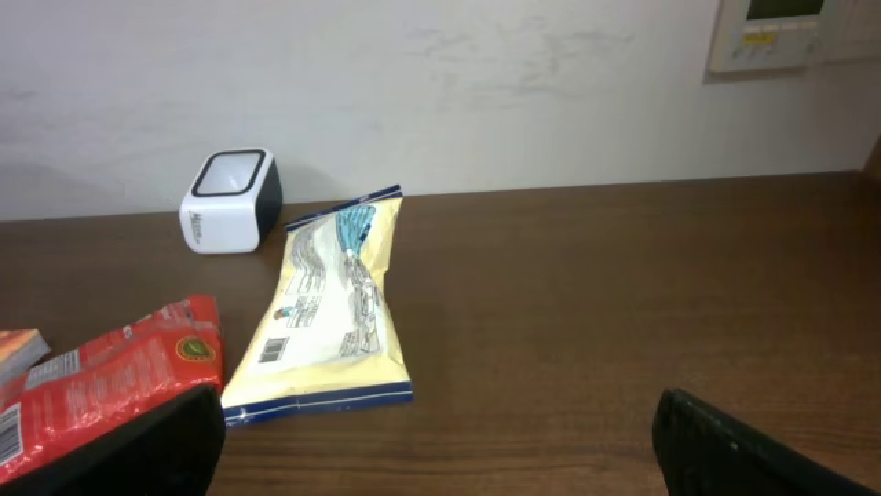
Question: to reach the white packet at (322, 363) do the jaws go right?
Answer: No

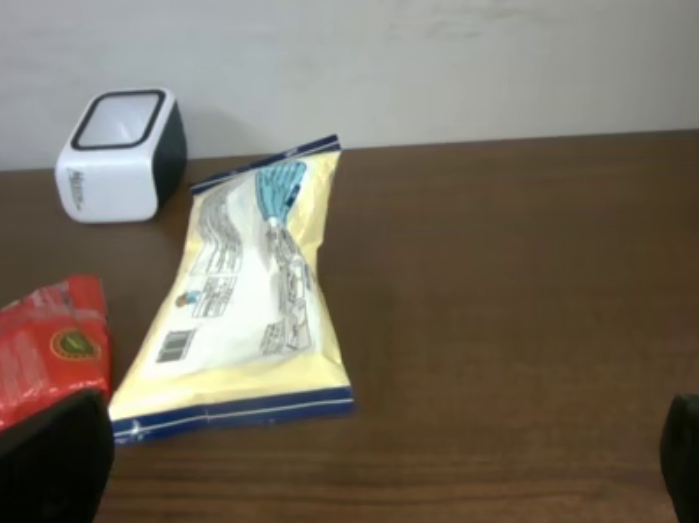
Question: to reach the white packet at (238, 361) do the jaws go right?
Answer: No

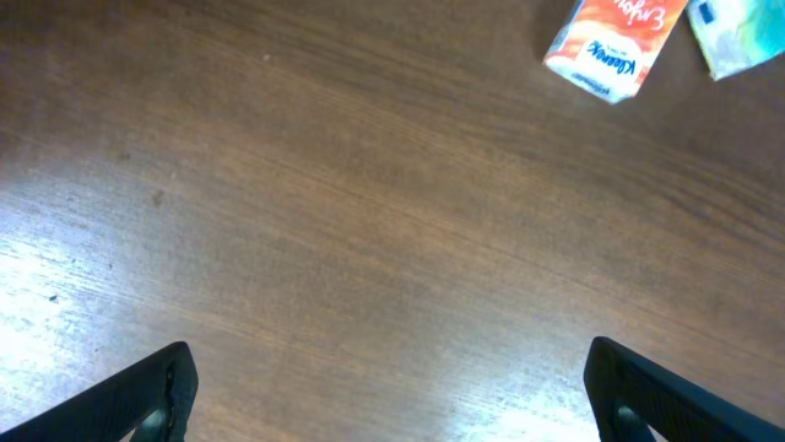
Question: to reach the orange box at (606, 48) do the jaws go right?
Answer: Yes

